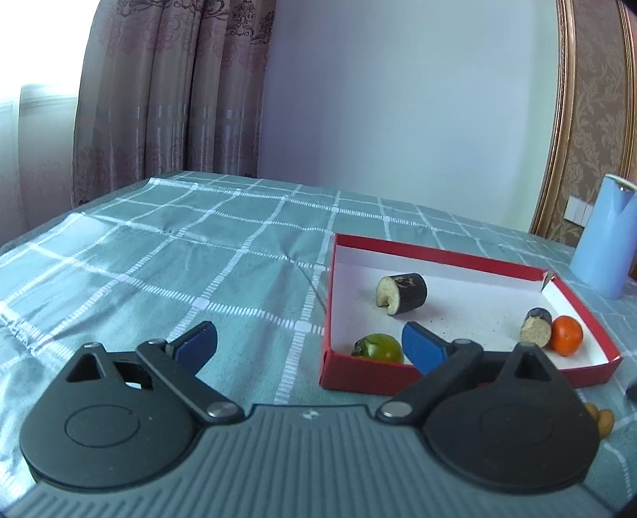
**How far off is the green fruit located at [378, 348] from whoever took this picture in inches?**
6.8 inches

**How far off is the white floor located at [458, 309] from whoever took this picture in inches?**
10.9 inches

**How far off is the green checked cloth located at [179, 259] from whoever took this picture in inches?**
11.6 inches

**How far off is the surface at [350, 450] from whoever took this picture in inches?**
1.9 inches

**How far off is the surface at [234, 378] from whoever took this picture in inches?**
6.8 inches

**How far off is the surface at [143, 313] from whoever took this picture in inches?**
8.3 inches

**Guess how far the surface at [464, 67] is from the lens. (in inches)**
34.1 inches

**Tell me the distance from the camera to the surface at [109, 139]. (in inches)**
27.3 inches

